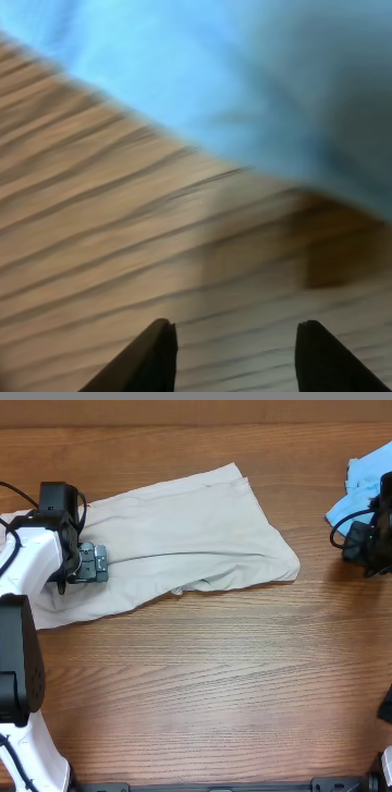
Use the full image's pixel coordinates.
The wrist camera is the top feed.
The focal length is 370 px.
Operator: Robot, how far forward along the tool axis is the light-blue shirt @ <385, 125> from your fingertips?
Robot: 0.026 metres
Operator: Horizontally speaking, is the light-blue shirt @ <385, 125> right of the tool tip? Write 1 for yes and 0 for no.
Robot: 1
